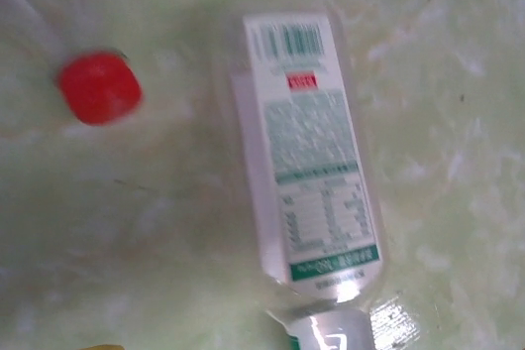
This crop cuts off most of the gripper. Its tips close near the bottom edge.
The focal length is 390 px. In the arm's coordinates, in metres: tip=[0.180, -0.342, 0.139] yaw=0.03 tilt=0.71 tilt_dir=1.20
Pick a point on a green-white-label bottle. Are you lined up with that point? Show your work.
Green-white-label bottle: at (312, 206)
Where the gripper would land if lowered vertically: (249, 303)
Error right in the picture ≈ 0.014 m
Error up in the picture ≈ 0.044 m
Picture right, in the arm's axes = (cos(yaw), sin(yaw)) = (cos(0.03), sin(0.03)) = (1.000, 0.030)
Picture up, in the arm's axes = (-sin(yaw), cos(yaw)) = (-0.030, 1.000)
Move = error right × picture right + error up × picture up = 0.014 × (1.000, 0.030) + 0.044 × (-0.030, 1.000) = (0.013, 0.044) m
New position = tip + move = (0.180, -0.342) + (0.013, 0.044) = (0.193, -0.298) m
Distance to move = √(0.013² + 0.044²) = 0.046 m
Lined up (within 0.02 m)? 0.046 ≥ 0.02, so no
